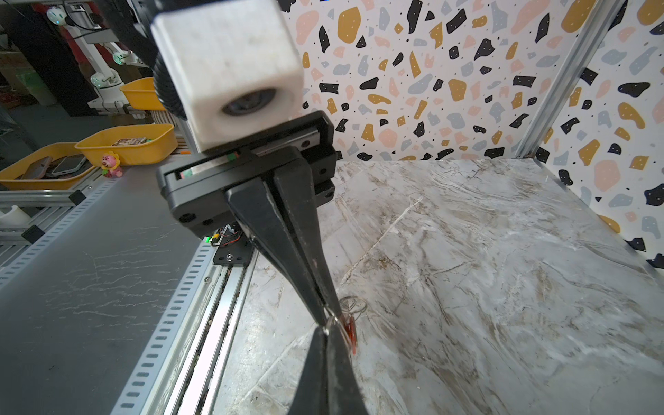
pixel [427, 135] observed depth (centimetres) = 71
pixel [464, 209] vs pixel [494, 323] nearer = pixel [494, 323]
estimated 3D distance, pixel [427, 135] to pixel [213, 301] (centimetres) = 68
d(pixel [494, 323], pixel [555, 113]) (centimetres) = 59
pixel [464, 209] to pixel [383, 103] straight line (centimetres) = 34
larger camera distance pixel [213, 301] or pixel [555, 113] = pixel [555, 113]
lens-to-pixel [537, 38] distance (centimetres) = 55
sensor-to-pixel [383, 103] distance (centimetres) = 66
